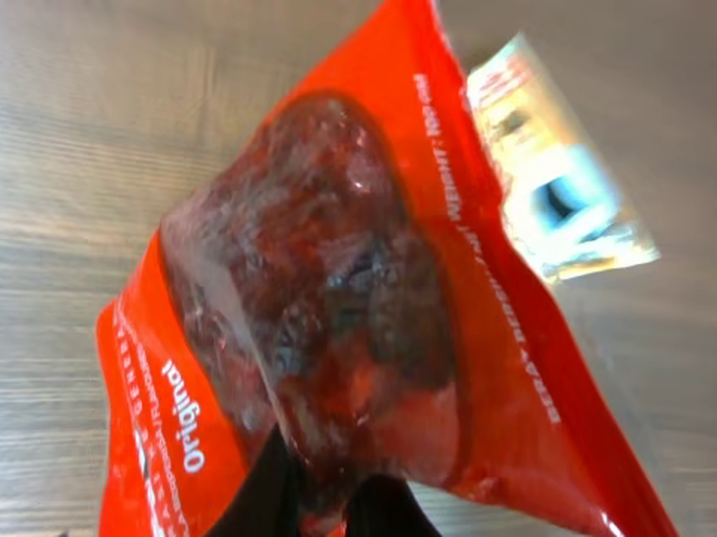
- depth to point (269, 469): 2.8 in
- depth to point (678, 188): 13.7 in
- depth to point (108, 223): 8.2 in
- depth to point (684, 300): 14.5 in
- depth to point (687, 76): 13.2 in
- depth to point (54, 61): 7.5 in
